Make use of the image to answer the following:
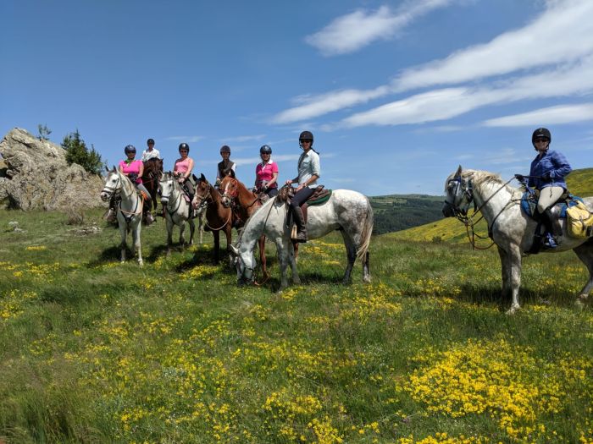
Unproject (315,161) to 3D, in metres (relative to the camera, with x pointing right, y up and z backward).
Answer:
(0.57, 1.81, -11.23)

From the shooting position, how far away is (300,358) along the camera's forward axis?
684 cm

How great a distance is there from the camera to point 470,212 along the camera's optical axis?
38.8ft

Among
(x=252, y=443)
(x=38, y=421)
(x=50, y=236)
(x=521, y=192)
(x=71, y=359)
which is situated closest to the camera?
(x=252, y=443)

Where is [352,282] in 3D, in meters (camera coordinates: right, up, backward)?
(1.75, -1.89, -11.58)

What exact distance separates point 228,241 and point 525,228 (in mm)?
9135

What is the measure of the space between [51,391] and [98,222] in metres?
22.3

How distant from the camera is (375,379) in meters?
6.06

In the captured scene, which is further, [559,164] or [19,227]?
[19,227]

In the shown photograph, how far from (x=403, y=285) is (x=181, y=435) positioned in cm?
783

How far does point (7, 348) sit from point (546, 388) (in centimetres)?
1083

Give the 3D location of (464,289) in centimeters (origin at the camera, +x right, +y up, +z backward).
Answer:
(487, -196, -1079)

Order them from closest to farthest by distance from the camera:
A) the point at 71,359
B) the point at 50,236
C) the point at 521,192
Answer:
the point at 71,359
the point at 521,192
the point at 50,236

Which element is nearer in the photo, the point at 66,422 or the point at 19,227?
the point at 66,422

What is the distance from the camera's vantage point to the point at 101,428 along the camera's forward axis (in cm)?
549

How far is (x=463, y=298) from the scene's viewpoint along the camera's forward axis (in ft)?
32.7

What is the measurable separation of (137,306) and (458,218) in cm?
942

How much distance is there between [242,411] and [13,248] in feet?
64.6

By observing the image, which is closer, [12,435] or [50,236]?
[12,435]

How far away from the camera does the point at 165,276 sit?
44.1ft

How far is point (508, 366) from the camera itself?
5.97 meters

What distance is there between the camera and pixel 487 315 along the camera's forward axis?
811 centimetres

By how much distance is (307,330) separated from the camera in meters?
8.09
